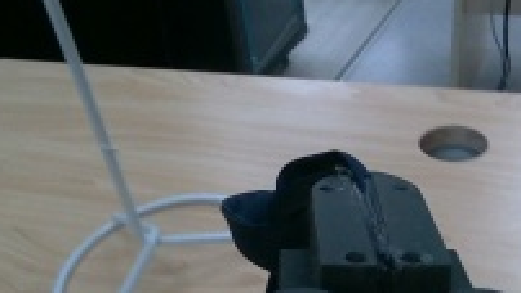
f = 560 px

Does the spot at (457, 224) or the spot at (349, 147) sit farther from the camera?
the spot at (349, 147)

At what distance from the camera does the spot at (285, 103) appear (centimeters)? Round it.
49 centimetres

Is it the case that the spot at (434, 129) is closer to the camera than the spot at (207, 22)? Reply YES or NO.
YES

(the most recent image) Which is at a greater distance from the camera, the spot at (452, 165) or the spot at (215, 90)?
the spot at (215, 90)

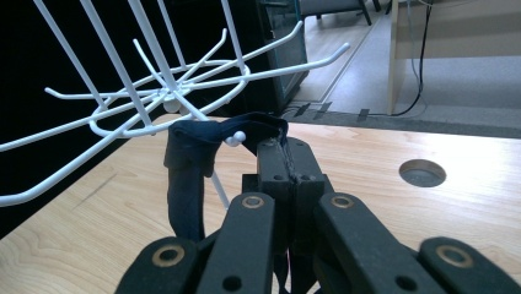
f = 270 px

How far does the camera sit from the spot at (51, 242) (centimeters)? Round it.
38 centimetres

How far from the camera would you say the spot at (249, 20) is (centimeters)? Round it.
130 centimetres

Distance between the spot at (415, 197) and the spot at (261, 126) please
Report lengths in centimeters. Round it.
27 centimetres

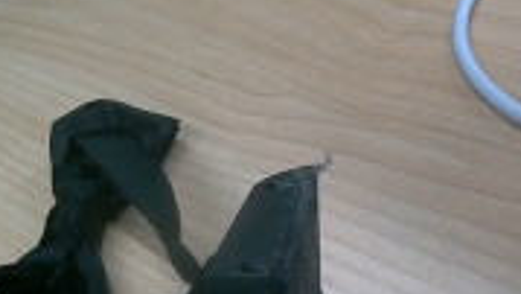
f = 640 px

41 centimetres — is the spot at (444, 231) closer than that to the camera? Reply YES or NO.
YES

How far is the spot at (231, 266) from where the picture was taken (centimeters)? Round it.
7 centimetres

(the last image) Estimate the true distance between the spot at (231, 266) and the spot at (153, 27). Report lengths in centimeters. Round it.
23 centimetres

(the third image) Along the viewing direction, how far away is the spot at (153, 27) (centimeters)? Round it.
29 centimetres

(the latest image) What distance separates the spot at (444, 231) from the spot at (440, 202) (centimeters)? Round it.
1 centimetre

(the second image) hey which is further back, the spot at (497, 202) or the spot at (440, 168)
the spot at (440, 168)

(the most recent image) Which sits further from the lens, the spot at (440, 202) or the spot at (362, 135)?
the spot at (362, 135)

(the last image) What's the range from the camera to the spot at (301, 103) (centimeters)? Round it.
22 centimetres

